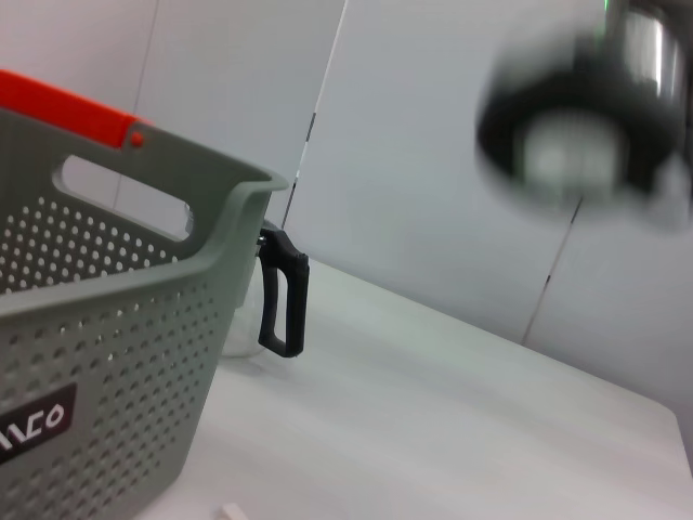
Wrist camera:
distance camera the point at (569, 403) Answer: Close to 28.8 in.
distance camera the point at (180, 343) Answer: Close to 12.8 in.
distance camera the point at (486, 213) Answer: Close to 35.5 in.
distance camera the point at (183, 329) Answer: Close to 12.7 in.
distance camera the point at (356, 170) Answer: Close to 37.2 in.
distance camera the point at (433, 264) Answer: Close to 36.9 in.
